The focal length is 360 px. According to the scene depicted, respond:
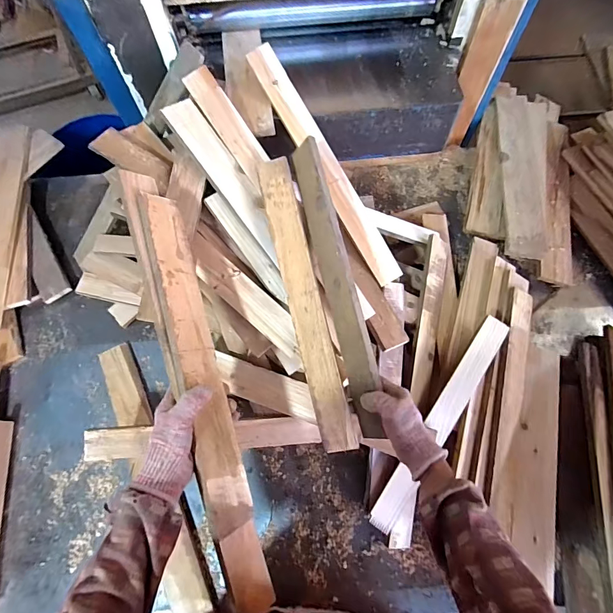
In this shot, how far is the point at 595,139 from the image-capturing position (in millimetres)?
845

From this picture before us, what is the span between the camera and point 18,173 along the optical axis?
2.793ft

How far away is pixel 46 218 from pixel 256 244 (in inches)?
24.27

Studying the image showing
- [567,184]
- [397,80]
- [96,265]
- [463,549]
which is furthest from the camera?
[567,184]

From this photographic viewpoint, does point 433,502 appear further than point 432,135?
No

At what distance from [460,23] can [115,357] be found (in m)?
0.965

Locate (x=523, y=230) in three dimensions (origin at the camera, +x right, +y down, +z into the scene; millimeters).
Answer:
(484, -169, 793)

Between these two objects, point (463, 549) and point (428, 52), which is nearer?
point (463, 549)

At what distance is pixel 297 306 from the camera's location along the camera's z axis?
585 millimetres

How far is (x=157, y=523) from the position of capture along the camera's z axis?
15.09 inches

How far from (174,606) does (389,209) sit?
90.8cm

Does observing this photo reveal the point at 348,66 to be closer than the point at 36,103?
Yes

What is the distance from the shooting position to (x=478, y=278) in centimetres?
75.6

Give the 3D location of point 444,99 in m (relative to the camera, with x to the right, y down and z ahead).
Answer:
(0.257, -0.387, 0.665)

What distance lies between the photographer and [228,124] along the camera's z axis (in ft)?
2.041

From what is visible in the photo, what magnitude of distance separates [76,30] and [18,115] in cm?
173.6

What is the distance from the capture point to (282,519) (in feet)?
2.089

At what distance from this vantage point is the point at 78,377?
0.737 m

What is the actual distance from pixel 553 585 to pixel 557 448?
0.679 feet

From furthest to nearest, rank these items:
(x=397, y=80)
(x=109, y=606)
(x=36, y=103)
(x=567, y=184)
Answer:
(x=36, y=103)
(x=567, y=184)
(x=397, y=80)
(x=109, y=606)

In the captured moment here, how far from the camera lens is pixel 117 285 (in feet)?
2.459

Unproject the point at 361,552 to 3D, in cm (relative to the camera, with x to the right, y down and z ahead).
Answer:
(9.5, 42.8, 61.9)

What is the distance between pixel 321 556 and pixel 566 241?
832mm
